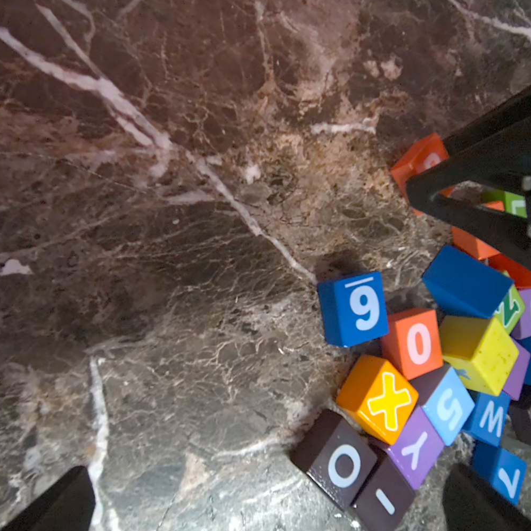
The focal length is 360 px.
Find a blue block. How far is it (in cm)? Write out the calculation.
Position in the image: (468, 288)
Endpoints: (448, 314), (478, 261)
Apparent size = √((478 − 448)² + (314 − 261)²) = 61 px
Actual size ≈ 3.3 cm
Depth = focal length × actual size / apparent size = 360 × 3.3 / 61 = 19.5 cm
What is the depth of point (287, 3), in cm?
17.7
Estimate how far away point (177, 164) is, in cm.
15.3
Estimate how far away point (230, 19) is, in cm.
16.5
